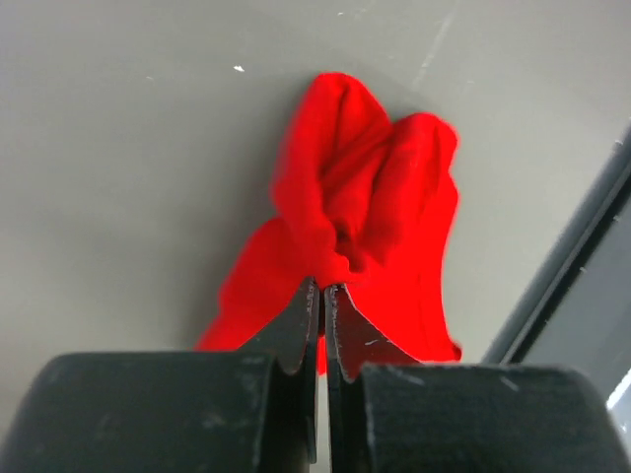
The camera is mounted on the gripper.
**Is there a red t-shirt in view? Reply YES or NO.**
YES

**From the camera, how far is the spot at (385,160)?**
26.8cm

